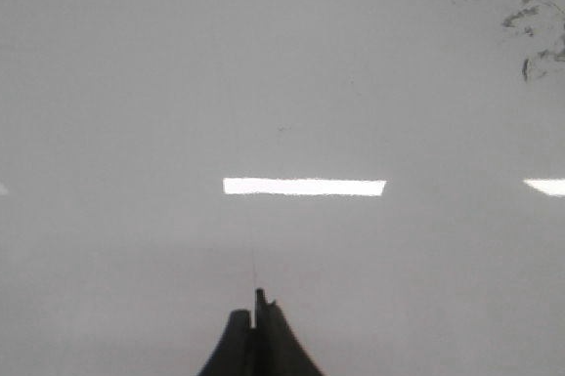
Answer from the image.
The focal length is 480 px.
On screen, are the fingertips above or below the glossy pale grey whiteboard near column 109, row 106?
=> Below.
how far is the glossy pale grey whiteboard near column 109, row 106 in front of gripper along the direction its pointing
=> About 231 millimetres.
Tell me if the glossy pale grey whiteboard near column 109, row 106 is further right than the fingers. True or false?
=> False.
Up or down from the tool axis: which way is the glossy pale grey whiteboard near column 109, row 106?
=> Up.
